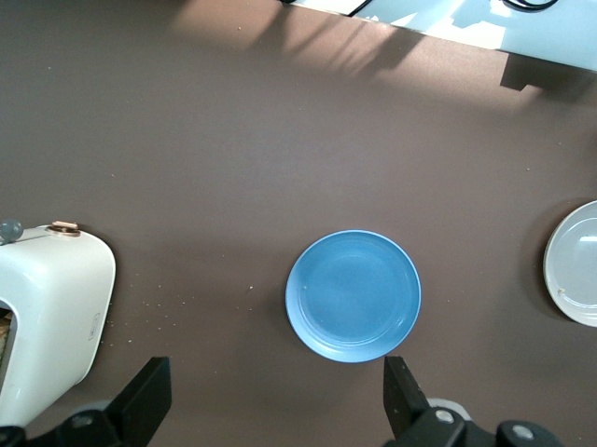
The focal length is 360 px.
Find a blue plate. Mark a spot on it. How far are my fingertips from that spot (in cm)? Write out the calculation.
Where the fingertips would meet: at (278, 363), depth ≈ 16.4 cm
Blue plate: at (353, 288), depth ≈ 54.7 cm
Forward = object depth − fingertip depth = 54.7 − 16.4 = 38.3 cm
Right of the fingertips ≈ 8.8 cm
Down from the fingertips ≈ 3.0 cm
Total distance = √(forward² + right² + down²) = √(38.3² + 8.8² + 3.0²) = 39.4 cm
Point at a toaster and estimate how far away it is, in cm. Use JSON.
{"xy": [57, 269], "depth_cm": 39.1}
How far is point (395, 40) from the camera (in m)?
0.529
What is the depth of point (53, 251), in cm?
40.7
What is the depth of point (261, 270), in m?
0.542
